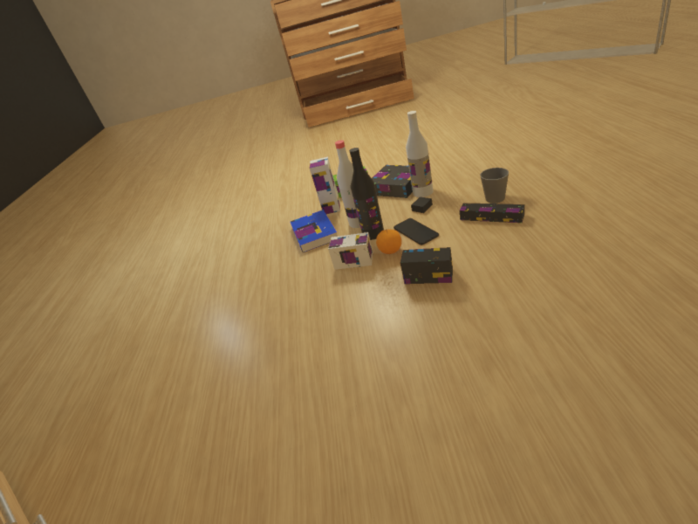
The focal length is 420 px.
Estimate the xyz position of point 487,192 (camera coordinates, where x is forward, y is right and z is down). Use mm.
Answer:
(1398, 457, -229)

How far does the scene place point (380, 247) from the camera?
128.3 centimetres

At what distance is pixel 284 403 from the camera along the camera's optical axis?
0.943m

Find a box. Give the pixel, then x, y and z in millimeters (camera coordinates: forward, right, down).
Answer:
[351,251], at (1264, 7, -33)

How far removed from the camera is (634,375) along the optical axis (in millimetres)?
806

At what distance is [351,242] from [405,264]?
0.679 feet

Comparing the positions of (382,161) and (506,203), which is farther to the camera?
(382,161)

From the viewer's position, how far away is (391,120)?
2351mm

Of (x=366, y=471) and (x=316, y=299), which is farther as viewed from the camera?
(x=316, y=299)

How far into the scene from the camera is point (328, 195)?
1.577 m

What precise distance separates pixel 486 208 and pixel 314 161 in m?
0.637

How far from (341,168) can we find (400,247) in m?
0.328

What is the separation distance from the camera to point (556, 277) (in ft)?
3.497

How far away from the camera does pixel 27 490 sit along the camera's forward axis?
2.993 ft

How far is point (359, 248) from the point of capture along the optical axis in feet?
4.116

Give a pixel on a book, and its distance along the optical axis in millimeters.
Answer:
[313,230], 1479 millimeters

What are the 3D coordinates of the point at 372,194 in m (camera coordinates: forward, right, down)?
(1.317, 0.072, -0.210)

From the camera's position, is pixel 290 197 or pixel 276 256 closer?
pixel 276 256

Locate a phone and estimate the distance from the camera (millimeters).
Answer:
(416, 231), 1365 millimeters

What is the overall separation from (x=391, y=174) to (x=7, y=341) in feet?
4.791

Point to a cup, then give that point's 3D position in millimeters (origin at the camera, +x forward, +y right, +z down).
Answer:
[495,186], at (1365, 471, -243)
